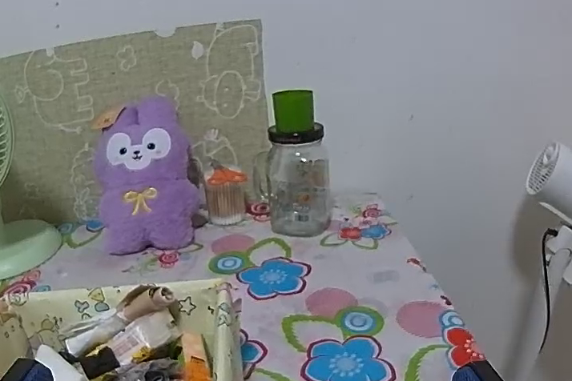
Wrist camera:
If the plush toy drifted to the left in the image, would it gain clearance from the green lid?
[a] yes [b] no
=> [a] yes
For the quickest grab of the plush toy, should the gripper parked at the left or right edge of the picture be used?
[a] left [b] right
=> [a] left
Suppose the wrist-camera picture is spun 180 degrees. Of the plush toy or the green lid, which ends up closer to the image's top?
[a] the plush toy [b] the green lid
=> [a] the plush toy
